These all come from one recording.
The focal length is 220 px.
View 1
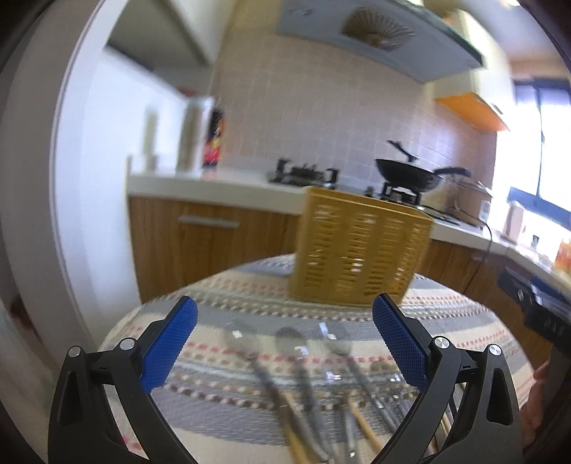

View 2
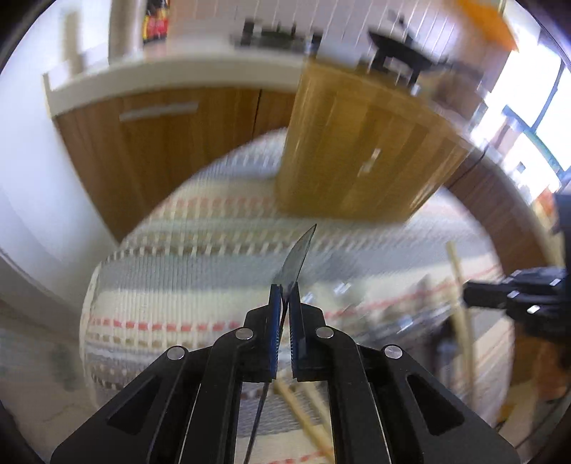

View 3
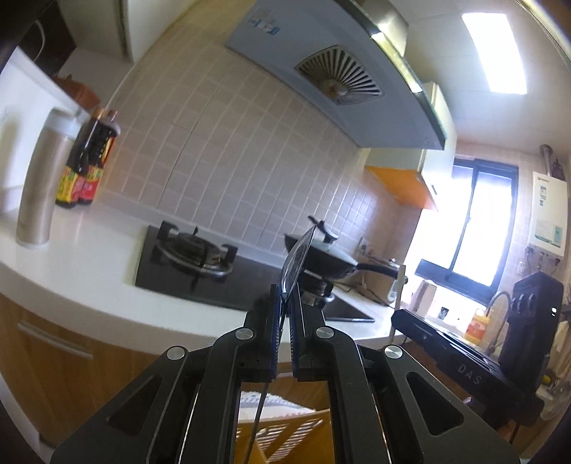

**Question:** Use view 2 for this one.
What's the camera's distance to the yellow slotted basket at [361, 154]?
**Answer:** 16 cm

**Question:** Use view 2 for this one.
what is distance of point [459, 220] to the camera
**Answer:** 32 cm

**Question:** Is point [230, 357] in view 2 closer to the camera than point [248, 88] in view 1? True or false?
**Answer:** true

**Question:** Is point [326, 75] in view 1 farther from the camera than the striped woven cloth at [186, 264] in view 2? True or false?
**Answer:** true

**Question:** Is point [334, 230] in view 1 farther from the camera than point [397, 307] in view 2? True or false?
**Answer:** true

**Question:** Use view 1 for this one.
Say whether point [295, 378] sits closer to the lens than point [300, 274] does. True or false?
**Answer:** true

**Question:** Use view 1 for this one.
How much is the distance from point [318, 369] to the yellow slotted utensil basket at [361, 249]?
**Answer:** 16 cm

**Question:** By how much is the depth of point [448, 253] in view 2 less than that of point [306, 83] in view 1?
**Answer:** 62 cm

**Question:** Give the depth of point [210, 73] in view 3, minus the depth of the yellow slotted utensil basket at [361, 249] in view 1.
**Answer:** 37 cm

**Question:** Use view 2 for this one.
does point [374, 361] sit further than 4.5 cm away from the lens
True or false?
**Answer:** true

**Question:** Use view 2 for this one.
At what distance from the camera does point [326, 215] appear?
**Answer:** 23 cm

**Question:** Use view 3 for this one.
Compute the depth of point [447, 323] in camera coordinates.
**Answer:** 112 cm

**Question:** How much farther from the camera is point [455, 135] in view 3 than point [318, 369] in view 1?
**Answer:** 94 cm

